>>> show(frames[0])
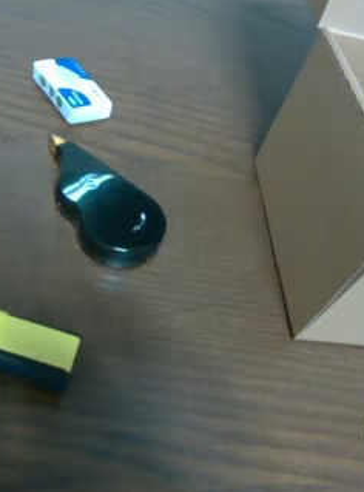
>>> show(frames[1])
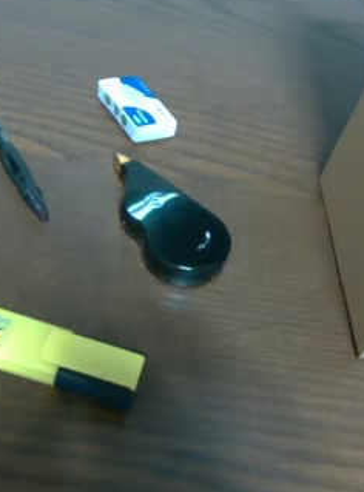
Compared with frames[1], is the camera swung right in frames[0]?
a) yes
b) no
a)
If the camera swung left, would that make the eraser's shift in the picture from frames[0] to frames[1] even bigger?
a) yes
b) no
a)
